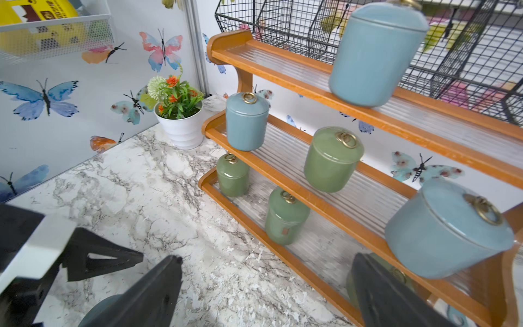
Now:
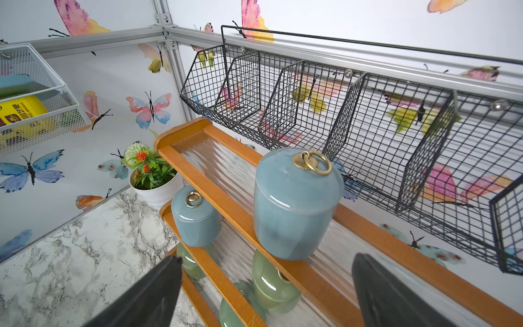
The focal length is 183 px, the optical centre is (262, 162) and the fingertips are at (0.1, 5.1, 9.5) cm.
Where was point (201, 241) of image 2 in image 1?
[251, 142]
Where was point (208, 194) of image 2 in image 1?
[278, 77]
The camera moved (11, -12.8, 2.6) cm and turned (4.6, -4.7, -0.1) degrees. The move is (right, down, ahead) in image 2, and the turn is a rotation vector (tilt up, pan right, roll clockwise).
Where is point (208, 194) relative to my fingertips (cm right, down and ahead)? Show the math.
Match in image 1: (278, 77)
Lens distortion: small, but non-square pixels can throw off triangulation
Estimated depth ≈ 23.3 cm
Right of the camera ≈ -6.9 cm
Down from the camera ≈ 3.8 cm
From the fingertips = (right, down, depth) − fingertips = (-6.9, 3.8, 23.3) − (0.1, 5.1, 9.5) = (-7.0, -1.3, 13.8) cm
Would the fingertips close on that exact spot? no
